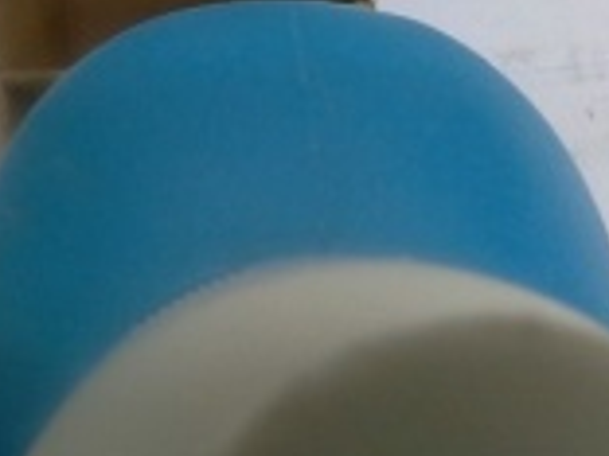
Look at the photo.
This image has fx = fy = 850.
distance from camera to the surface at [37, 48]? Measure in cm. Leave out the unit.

27.4

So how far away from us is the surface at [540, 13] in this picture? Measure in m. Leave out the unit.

0.393

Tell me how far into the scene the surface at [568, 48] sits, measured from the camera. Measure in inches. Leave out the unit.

15.5

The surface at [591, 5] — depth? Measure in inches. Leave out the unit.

15.5

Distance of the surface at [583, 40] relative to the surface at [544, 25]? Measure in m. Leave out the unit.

0.018

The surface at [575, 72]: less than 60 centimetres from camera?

Yes

